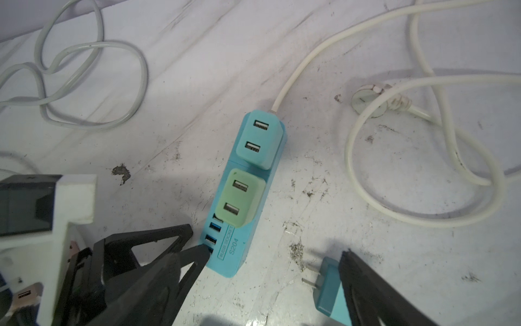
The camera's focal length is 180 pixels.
If you index the photo as a matrix with rows counted from the top, does the green plug at (239,200) sit in a later row than the loose teal adapter?
Answer:
no
In the camera image, which one lacks the other on its right side: the light-blue power strip or the loose teal adapter?
Answer:
the loose teal adapter
Which side of the light-blue power strip, left or right from the camera's view, can a gripper come in from sideways with no risk of bumping the loose teal adapter?
Answer:
left
